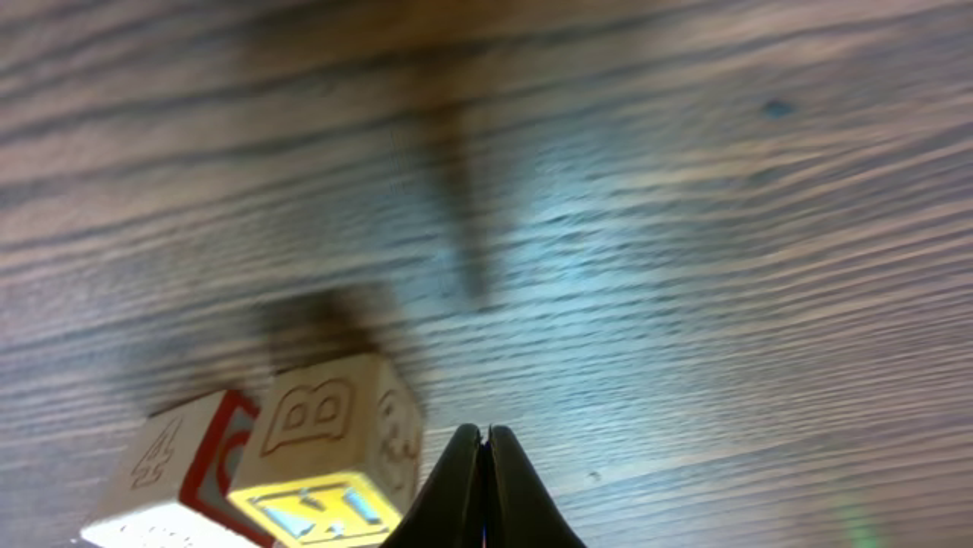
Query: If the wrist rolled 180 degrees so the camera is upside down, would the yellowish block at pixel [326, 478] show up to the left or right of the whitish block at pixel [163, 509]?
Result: left
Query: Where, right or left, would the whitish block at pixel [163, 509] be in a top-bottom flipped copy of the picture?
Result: left
